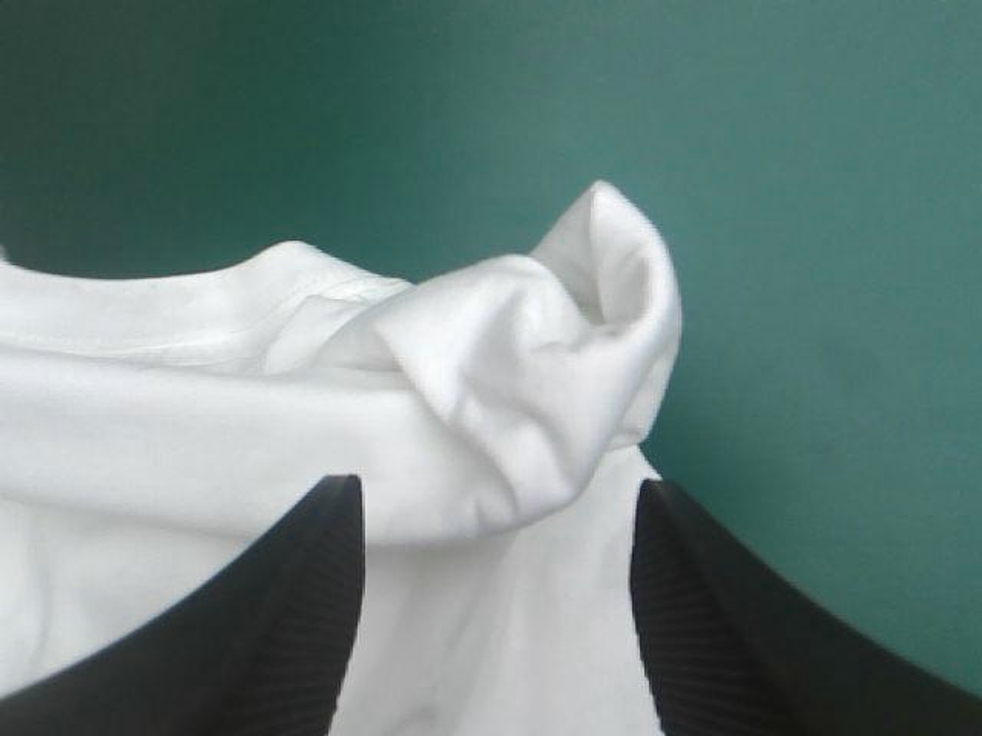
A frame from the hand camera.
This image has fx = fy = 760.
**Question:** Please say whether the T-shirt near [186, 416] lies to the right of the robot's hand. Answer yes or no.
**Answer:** no

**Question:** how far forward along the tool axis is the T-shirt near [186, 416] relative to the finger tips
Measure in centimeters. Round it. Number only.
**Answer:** 4

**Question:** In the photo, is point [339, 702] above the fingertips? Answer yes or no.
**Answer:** no

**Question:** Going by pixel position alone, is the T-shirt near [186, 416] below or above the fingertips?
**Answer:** above

